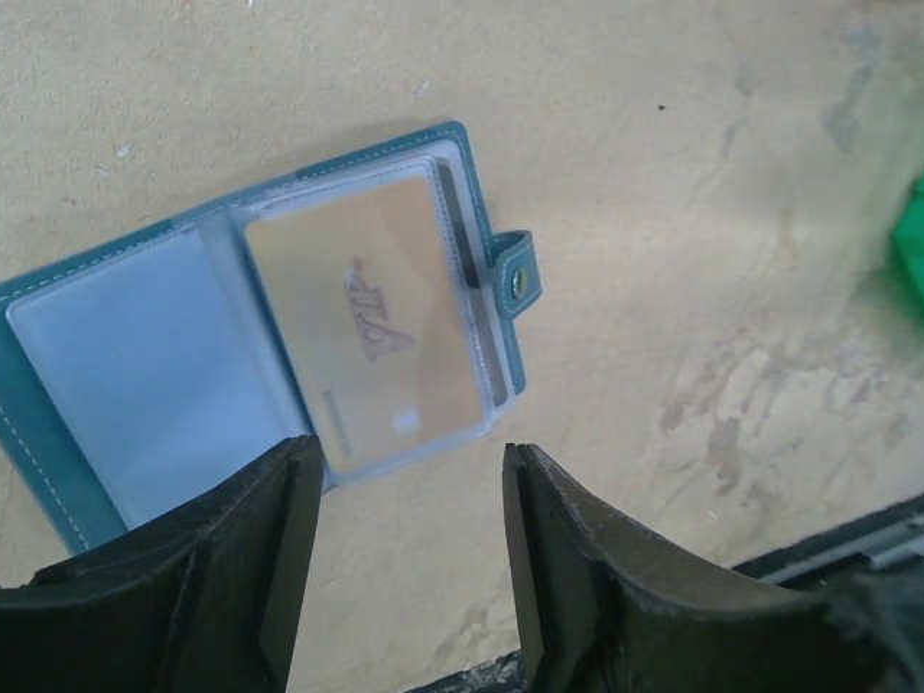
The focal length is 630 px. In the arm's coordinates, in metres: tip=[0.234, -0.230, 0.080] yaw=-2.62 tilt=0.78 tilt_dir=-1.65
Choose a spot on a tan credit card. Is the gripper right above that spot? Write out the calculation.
Tan credit card: pixel (351, 253)
Going straight down, the gripper lands at: (331, 392)
Error right in the image ≈ 0.005 m
Error up in the image ≈ 0.043 m
Image right, in the arm's axes = (cos(yaw), sin(yaw)) = (cos(-2.62), sin(-2.62)) = (-0.867, -0.498)
Image up, in the arm's axes = (-sin(yaw), cos(yaw)) = (0.498, -0.867)
Move = error right × image right + error up × image up = 0.005 × (-0.867, -0.498) + 0.043 × (0.498, -0.867) = (0.017, -0.040) m
New position = tip + move = (0.234, -0.230) + (0.017, -0.040) = (0.251, -0.270) m
Length of the move = √(0.017² + (-0.040)²) = 0.043 m
Lined up (within 0.02 m)? 0.043 ≥ 0.02, so no
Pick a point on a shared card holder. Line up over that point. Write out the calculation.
Shared card holder: pixel (301, 311)
Going straight down, the gripper lands at: (331, 392)
Error right in the image ≈ -0.009 m
Error up in the image ≈ 0.027 m
Image right, in the arm's axes = (cos(yaw), sin(yaw)) = (cos(-2.62), sin(-2.62)) = (-0.867, -0.498)
Image up, in the arm's axes = (-sin(yaw), cos(yaw)) = (0.498, -0.867)
Move = error right × image right + error up × image up = -0.009 × (-0.867, -0.498) + 0.027 × (0.498, -0.867) = (0.021, -0.019) m
New position = tip + move = (0.234, -0.230) + (0.021, -0.019) = (0.255, -0.249) m
Length of the move = √(0.021² + (-0.019)²) = 0.028 m
Lined up already (within 0.02 m)? 0.028 ≥ 0.02, so no
